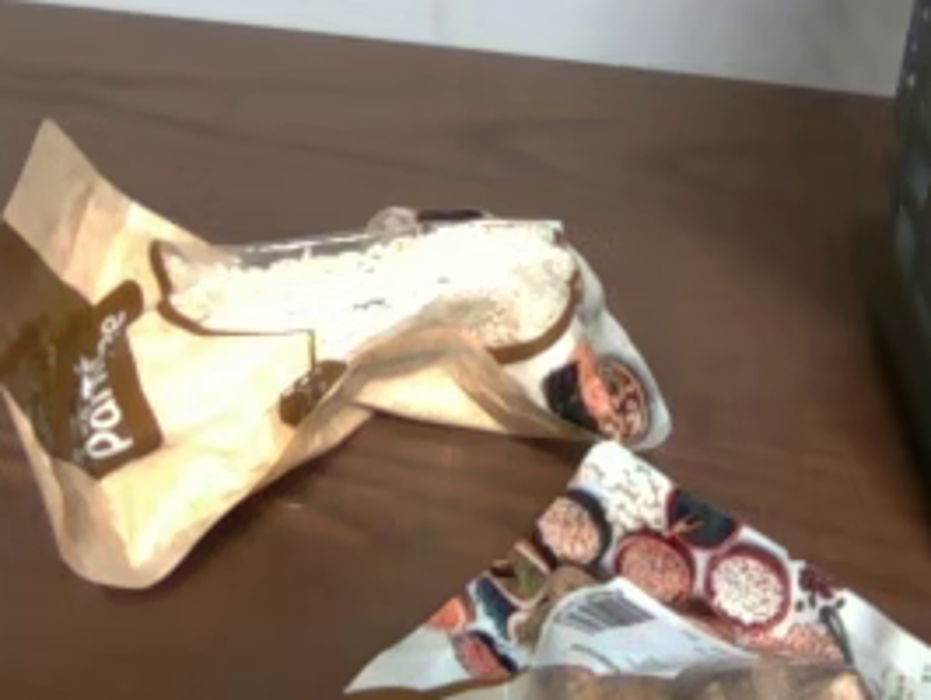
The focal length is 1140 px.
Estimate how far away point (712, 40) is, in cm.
58.7
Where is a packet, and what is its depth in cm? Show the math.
Location: (197, 358)
Endpoints: (1, 380), (555, 228)
Apparent size = sqrt((555 - 1)**2 + (380 - 228)**2) = 574 px
Physical size ~ 16.6 cm
Depth = focal length * physical size / apparent size = 1140 * 16.6 / 574 = 33.0 cm
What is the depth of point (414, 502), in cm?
33.1
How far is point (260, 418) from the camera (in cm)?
31.5
